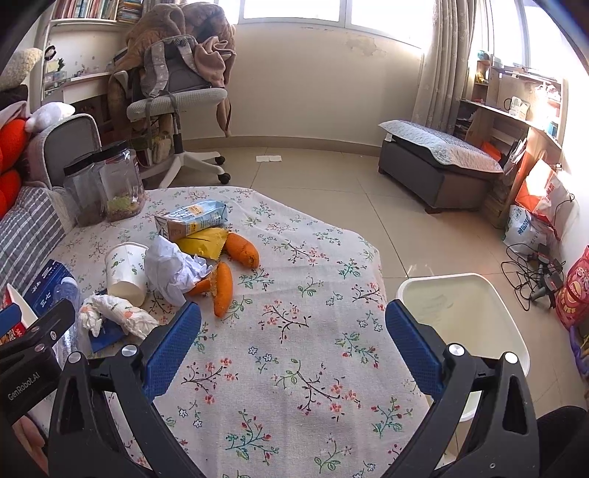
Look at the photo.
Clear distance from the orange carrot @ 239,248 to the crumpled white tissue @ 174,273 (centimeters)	3.9
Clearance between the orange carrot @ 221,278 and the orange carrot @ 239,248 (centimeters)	2.2
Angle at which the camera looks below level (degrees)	39
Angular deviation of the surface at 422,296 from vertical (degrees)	5
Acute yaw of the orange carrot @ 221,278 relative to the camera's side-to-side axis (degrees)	77
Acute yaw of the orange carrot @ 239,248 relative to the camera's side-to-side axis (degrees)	44
